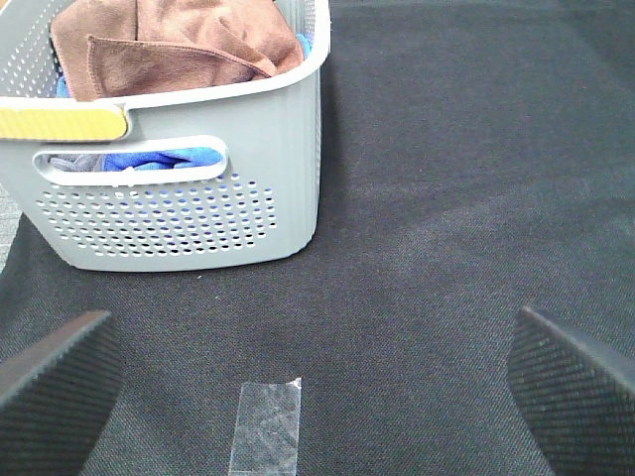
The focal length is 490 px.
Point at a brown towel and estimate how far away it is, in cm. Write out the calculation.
Location: (179, 40)
Endpoints: (56, 53), (289, 27)
Span in the image = sqrt((289 - 56)^2 + (53 - 27)^2) = 234 px
Actual span ≈ 22.6 cm
Distance from the camera = focal length * actual span / span in the image = 490 * 22.6 / 234 = 47.3 cm
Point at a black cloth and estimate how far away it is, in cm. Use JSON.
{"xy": [446, 198], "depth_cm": 47.4}
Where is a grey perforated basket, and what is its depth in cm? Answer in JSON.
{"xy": [198, 208], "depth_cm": 36.2}
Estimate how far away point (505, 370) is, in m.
0.363
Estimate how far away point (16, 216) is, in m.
0.483
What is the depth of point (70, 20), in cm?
46.9
